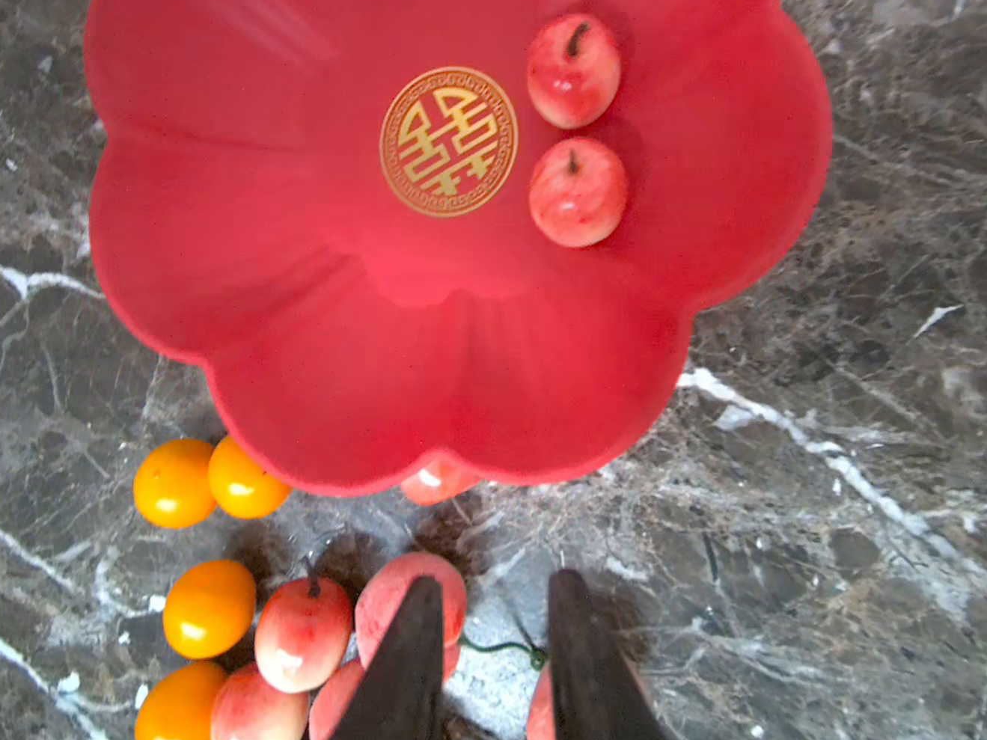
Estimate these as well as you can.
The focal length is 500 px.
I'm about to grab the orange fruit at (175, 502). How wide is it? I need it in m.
Roughly 0.029 m.
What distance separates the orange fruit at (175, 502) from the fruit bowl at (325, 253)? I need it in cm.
Roughly 10.9 cm.
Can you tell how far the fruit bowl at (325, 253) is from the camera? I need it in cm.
Roughly 21.5 cm.
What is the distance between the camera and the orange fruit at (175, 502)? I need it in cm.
Roughly 19.7 cm.
